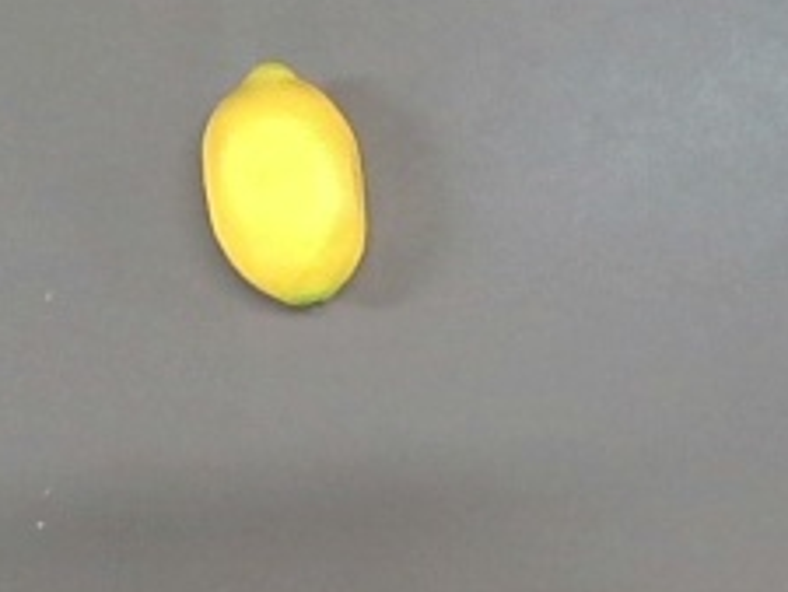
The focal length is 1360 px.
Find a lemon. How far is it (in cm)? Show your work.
Pixel: (281, 173)
Endpoints: (273, 63), (293, 304)
Span in pixels = sqrt((293 - 273)**2 + (304 - 63)**2) = 242 px
Real span ~ 9.0 cm
Distance from the camera = focal length * real span / span in pixels = 1360 * 9.0 / 242 = 50.6 cm
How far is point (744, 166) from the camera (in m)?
0.543
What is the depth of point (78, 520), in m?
0.583
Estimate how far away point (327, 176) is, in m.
0.501
